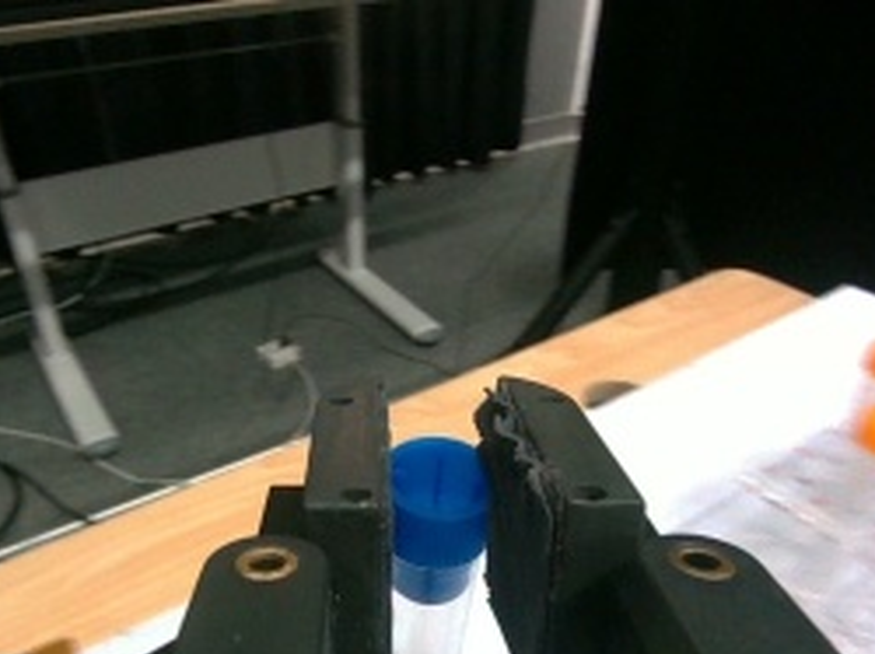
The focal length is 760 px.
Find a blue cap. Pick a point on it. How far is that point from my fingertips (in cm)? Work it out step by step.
Where the fingertips would meet: at (432, 471), depth ≈ 11.4 cm
Blue cap: at (442, 494), depth ≈ 9.6 cm
Ahead = object depth − fingertip depth = 9.6 − 11.4 = -1.8 cm
Right of the fingertips ≈ 0.0 cm
Down from the fingertips ≈ 0.2 cm
Straight-line distance = √(ahead² + right² + down²) = √((-1.8)² + 0.0² + 0.2²) = 1.8 cm
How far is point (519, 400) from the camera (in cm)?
9.7
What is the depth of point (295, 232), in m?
2.196
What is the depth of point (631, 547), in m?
0.075
